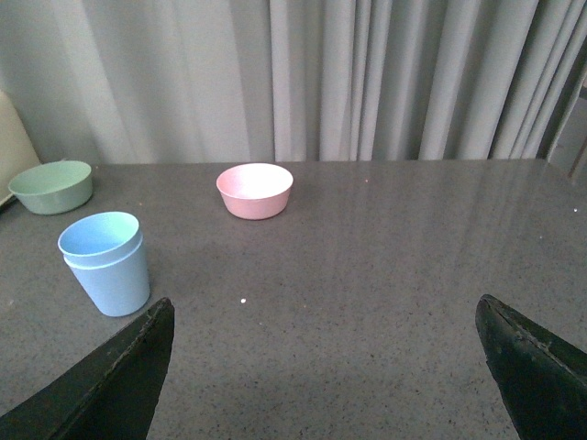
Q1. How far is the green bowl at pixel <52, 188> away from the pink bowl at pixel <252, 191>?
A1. 35.3 centimetres

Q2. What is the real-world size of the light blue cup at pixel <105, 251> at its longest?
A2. 11.4 centimetres

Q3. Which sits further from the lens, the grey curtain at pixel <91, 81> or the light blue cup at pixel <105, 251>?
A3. the grey curtain

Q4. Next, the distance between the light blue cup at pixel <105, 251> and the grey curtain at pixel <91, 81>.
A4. 45.1 centimetres

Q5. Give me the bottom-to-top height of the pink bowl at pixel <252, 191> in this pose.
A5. 4.4 centimetres

